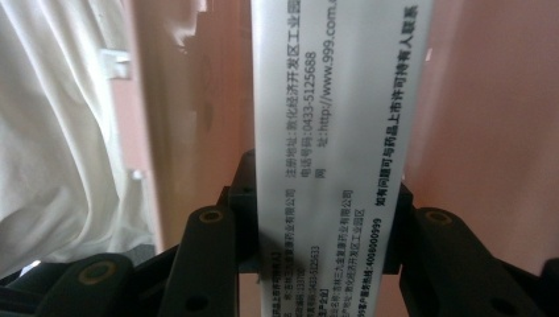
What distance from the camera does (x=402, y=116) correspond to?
0.198 ft

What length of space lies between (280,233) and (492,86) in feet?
0.670

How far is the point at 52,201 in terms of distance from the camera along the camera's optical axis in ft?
0.813

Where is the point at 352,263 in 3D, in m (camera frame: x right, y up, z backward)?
(0.020, -0.028, -0.077)

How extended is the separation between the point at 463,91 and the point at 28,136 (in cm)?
32.1

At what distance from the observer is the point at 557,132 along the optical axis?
20.5 cm

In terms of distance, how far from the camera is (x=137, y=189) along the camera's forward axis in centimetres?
29.1

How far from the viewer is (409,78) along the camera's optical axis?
57 mm

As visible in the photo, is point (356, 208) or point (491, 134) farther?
point (491, 134)

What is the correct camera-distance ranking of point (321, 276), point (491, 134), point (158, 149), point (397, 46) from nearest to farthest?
1. point (397, 46)
2. point (321, 276)
3. point (158, 149)
4. point (491, 134)

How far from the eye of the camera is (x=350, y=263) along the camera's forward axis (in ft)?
0.252

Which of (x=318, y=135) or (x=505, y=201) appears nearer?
(x=318, y=135)

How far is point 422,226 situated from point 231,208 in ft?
0.162

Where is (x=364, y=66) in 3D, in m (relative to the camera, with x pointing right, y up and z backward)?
(0.017, 0.018, -0.057)

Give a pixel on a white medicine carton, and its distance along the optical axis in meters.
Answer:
(334, 159), 0.065 meters

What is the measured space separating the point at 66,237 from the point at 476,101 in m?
0.395

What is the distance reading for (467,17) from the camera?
0.181m

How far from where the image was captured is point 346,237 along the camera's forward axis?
0.240 ft
